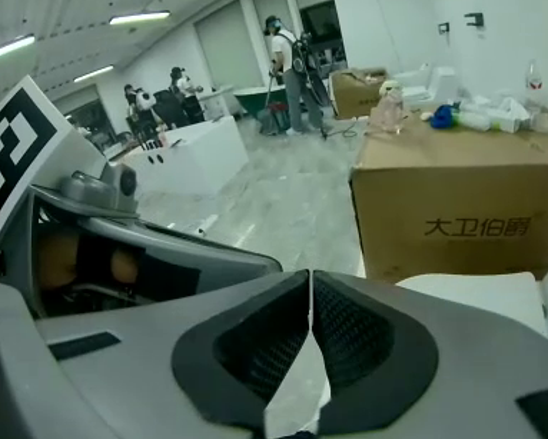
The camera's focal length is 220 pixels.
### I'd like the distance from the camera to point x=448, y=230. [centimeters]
55 centimetres

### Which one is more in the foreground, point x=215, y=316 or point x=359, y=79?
point x=215, y=316

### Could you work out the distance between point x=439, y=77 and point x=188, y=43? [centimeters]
530 centimetres

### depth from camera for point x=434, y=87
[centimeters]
141 centimetres

